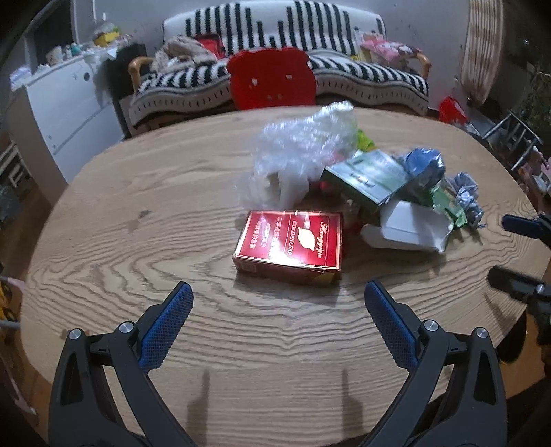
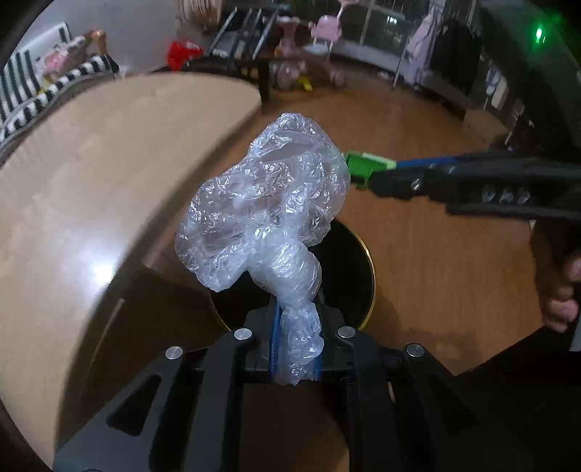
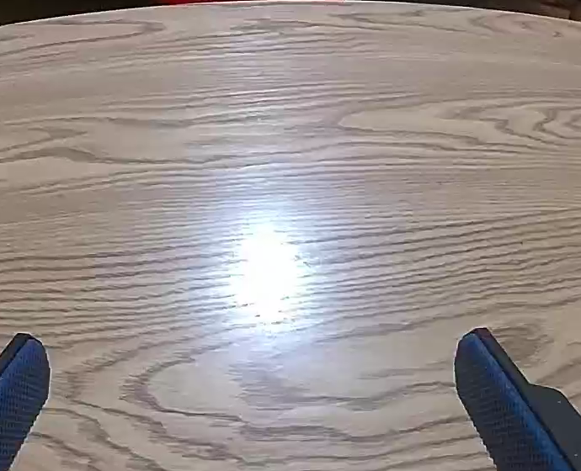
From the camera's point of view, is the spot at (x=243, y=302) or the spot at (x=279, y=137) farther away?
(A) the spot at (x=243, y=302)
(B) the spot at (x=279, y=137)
(B)
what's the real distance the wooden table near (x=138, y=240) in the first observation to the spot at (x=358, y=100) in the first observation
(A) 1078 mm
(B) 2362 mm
(A)
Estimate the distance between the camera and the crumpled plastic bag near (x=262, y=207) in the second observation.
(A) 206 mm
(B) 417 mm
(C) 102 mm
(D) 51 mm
(C)
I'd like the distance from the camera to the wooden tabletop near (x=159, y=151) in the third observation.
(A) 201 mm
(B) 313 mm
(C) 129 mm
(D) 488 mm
(B)
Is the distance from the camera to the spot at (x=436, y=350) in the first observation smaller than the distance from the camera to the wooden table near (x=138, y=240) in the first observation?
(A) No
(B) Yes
(B)
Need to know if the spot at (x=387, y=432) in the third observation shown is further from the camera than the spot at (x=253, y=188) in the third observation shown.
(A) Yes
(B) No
(B)
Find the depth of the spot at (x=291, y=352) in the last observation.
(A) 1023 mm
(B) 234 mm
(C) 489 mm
(B)
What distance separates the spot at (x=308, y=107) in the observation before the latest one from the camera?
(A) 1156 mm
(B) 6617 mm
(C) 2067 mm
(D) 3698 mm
(A)
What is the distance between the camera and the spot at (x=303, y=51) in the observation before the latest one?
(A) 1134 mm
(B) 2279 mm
(A)
